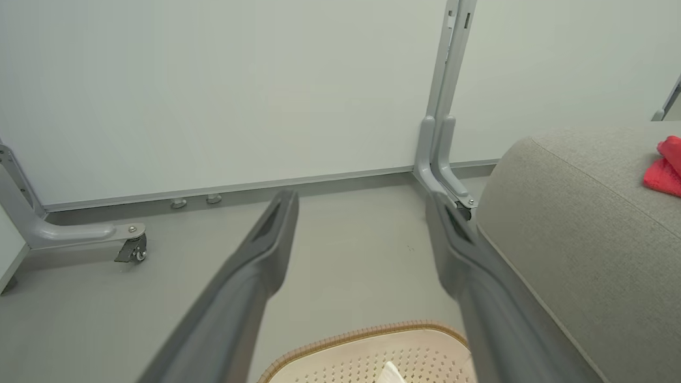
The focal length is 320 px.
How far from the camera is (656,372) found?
0.347 metres

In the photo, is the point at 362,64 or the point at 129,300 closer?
the point at 129,300

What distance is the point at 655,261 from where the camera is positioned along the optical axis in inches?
14.01

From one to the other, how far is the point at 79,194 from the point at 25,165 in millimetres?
113

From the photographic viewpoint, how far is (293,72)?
2.310ft

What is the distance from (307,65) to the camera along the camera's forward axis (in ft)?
2.309

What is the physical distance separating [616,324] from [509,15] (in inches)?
28.19

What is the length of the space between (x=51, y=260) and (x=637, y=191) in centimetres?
107.7

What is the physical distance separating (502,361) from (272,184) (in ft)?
2.678

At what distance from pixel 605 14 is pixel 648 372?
3.032 feet

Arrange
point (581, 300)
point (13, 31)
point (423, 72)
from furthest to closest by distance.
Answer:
point (423, 72) > point (13, 31) > point (581, 300)

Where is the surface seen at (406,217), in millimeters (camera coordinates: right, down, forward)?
(180, 71, 863)

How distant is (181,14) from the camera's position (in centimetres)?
58.6

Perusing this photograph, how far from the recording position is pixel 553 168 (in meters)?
0.501

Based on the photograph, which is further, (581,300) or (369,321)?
(369,321)

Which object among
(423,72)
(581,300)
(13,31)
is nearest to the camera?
(581,300)

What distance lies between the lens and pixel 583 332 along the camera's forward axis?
44.3 centimetres

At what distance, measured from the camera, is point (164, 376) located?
0.183 ft

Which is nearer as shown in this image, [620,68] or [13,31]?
[13,31]

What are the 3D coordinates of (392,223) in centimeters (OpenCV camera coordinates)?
(13.9, 8.5, 83.8)

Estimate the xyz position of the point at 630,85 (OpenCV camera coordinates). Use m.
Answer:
(0.966, -0.355, 0.983)

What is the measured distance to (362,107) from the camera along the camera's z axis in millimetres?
797

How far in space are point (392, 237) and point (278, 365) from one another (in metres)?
0.469
